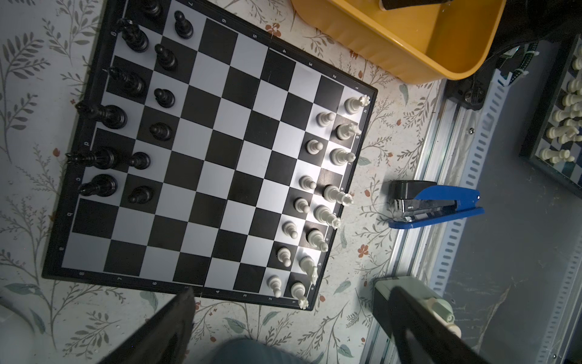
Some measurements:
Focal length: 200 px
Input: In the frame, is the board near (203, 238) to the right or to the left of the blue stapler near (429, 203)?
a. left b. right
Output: a.
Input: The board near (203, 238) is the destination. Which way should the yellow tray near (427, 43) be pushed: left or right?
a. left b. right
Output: a.
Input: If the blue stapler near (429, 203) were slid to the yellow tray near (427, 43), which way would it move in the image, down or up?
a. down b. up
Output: b.
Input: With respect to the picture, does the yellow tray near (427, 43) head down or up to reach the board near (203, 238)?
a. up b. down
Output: b.
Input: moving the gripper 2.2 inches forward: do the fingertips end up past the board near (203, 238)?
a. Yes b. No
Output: b.
